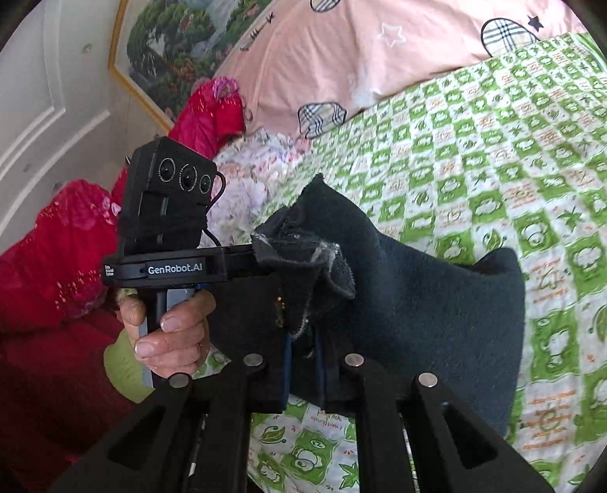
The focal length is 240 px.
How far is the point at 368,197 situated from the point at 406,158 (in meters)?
0.10

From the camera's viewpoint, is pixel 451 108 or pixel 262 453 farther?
pixel 451 108

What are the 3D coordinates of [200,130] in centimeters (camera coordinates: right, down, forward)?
(-32.6, -37.1, 65.3)

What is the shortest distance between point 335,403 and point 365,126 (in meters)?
0.55

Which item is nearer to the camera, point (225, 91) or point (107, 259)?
point (107, 259)

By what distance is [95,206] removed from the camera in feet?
1.45

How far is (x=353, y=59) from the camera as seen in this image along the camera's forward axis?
16.47 inches

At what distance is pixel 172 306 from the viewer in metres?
0.15

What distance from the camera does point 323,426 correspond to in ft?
0.48

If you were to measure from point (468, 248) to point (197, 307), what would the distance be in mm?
223

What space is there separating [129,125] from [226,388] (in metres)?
2.33

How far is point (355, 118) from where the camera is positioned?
0.53m

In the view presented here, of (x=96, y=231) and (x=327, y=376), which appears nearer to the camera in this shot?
(x=327, y=376)

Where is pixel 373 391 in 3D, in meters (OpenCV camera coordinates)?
(0.021, 0.043, 0.060)

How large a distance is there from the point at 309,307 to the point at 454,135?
36.1 centimetres

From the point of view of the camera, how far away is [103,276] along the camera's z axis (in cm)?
13.2

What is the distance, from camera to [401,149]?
365 mm

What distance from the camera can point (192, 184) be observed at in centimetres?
17.7

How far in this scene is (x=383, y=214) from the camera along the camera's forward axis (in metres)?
0.29

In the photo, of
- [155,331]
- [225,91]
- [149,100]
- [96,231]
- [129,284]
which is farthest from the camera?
[149,100]

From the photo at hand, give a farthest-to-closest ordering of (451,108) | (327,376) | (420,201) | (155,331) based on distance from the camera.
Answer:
1. (451,108)
2. (420,201)
3. (155,331)
4. (327,376)

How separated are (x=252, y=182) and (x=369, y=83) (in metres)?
0.40

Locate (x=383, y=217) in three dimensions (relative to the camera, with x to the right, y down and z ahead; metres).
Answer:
(0.101, -0.037, 0.292)
